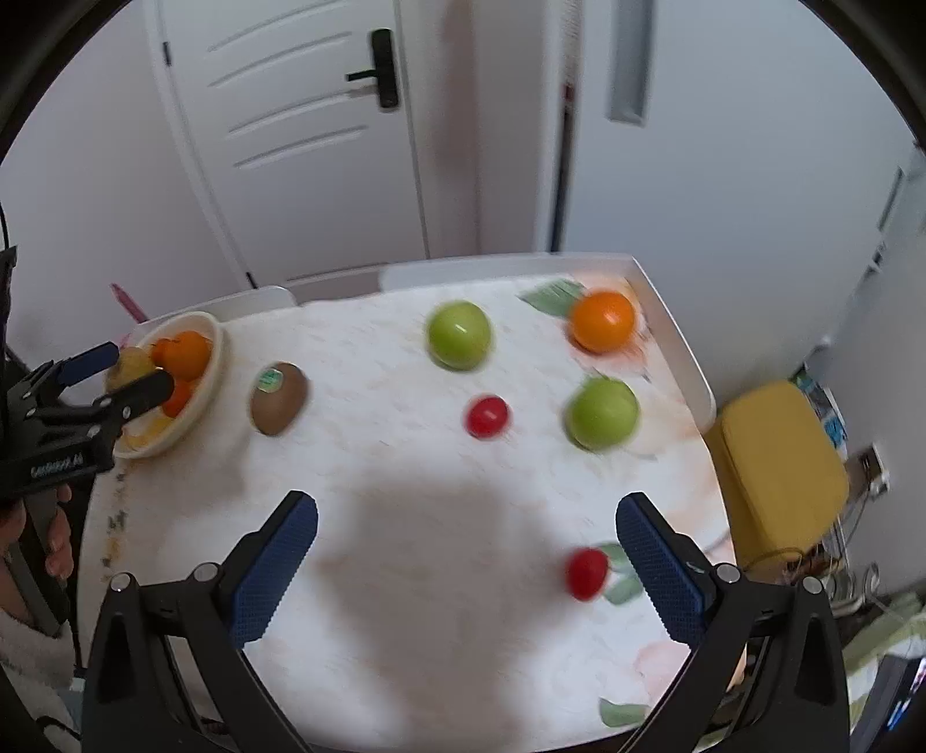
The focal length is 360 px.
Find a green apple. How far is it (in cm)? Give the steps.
Position in the image: (458, 328)
Edges: (458, 301), (458, 369)
Size in pixels = 369 - 301 = 68 px
Actual size ~ 5.4 cm
Distance from the camera = focal length * actual size / size in pixels = 360 * 5.4 / 68 = 28.6 cm
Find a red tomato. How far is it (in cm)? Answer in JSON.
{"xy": [586, 568], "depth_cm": 18.1}
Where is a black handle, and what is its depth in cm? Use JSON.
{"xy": [387, 100], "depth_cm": 74.7}
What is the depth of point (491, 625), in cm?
18.5
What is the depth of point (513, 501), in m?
0.232
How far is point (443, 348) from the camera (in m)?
0.275
